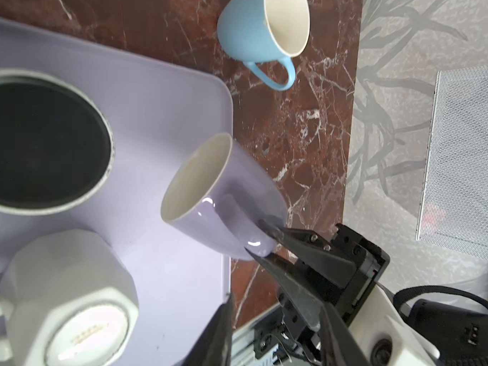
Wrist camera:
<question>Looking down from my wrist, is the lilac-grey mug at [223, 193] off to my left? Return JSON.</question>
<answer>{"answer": true}</answer>
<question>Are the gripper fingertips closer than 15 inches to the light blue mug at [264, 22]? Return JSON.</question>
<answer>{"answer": true}</answer>
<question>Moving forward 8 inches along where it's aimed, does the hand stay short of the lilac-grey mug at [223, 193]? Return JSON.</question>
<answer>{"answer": false}</answer>
